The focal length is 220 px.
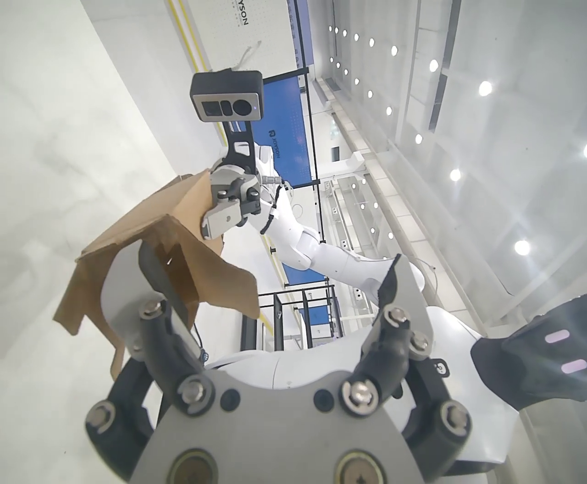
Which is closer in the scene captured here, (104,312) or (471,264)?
(104,312)

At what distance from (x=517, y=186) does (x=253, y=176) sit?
437.8 cm

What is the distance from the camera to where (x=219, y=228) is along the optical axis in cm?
18.6

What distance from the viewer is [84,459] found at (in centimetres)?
24.7

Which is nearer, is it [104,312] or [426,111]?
[104,312]

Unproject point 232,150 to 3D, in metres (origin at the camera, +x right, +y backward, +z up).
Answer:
(-0.062, -0.280, 0.123)

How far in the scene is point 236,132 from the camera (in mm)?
263

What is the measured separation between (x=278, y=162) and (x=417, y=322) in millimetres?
3385

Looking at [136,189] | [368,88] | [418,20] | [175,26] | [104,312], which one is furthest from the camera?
[368,88]

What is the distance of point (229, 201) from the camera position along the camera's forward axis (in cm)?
20.6

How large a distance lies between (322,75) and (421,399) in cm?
803.1

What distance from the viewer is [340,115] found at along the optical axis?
20.485 ft

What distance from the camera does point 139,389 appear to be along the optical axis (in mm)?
69

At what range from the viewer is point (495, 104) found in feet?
9.448

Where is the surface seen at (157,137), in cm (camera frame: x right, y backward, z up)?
(-89.3, -155.2, 78.6)

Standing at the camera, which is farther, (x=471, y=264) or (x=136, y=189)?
(x=471, y=264)

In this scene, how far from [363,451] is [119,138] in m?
0.551

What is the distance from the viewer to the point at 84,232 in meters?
0.316

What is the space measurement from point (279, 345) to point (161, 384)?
2572 millimetres

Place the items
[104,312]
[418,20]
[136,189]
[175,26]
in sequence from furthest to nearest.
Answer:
1. [418,20]
2. [175,26]
3. [136,189]
4. [104,312]

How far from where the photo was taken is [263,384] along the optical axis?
50.7cm

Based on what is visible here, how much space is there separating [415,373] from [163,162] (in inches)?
25.07

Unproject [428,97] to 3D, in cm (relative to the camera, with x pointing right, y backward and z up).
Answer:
(278.4, -391.2, 279.2)
